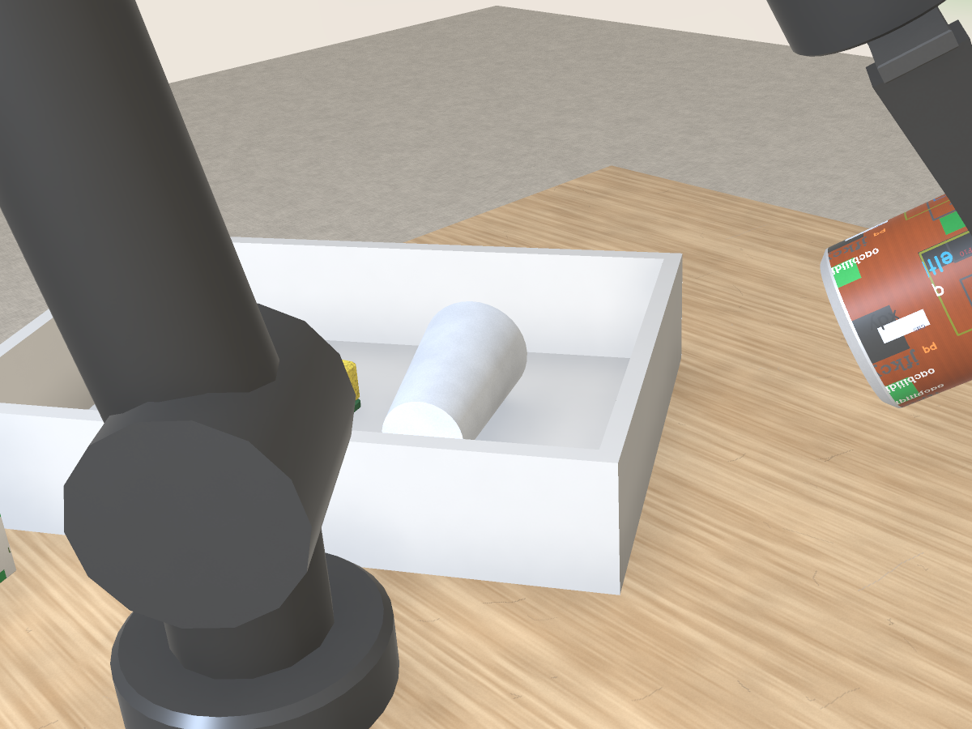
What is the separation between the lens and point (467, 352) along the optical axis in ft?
2.306

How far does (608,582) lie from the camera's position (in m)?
0.592

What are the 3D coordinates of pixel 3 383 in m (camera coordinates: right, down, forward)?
(-0.281, 0.011, 0.711)

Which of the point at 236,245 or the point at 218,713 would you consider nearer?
the point at 218,713

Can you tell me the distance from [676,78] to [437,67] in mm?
1117

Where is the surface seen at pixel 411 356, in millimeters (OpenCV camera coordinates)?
(-51, -5, 837)

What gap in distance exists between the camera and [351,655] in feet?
1.682

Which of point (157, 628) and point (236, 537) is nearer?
point (236, 537)

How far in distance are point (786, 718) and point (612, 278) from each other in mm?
349

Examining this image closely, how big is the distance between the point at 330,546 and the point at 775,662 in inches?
8.98

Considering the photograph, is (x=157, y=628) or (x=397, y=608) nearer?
(x=157, y=628)

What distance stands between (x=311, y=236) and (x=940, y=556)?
3182mm

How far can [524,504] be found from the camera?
0.584 meters

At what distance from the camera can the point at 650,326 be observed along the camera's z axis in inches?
27.14

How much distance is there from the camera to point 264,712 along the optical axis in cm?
48.5

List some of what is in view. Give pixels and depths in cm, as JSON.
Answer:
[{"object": "cup", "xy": [458, 373], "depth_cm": 68.5}]

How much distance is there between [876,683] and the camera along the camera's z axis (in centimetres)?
52.9

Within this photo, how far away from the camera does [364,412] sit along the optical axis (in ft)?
2.525
